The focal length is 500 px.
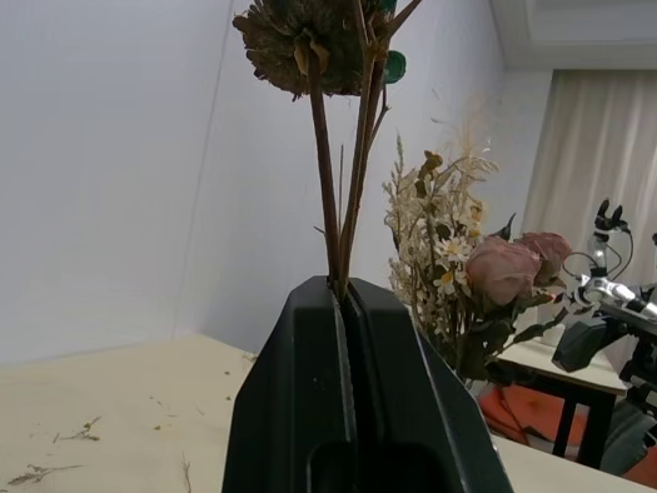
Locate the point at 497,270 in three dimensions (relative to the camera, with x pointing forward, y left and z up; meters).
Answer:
(0.332, -0.111, -0.016)

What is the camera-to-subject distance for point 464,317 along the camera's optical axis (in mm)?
342

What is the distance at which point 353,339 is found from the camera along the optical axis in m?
0.074

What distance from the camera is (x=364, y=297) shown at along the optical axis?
8.1 cm

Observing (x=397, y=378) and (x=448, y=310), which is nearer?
(x=397, y=378)

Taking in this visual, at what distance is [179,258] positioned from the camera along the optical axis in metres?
0.863

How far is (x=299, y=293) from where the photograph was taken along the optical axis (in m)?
0.085

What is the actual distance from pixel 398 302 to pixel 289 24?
6.6 centimetres

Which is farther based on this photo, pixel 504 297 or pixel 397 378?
pixel 504 297

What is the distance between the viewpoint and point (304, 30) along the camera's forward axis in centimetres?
10.7

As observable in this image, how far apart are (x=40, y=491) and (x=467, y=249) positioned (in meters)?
0.401

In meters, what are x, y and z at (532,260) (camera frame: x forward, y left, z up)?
(0.331, -0.134, -0.010)

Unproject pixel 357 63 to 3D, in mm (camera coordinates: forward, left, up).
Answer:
(108, -6, 40)

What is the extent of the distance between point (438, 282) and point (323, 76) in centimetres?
25.9

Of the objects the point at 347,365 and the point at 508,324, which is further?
the point at 508,324

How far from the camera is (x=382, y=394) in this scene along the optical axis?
6.2 cm

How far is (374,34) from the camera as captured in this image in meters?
0.105

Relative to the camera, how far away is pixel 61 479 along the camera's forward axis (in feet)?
1.369

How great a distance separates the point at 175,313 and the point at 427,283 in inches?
24.92

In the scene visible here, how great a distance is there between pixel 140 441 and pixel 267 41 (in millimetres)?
513

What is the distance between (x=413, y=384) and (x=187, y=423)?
57.8 cm
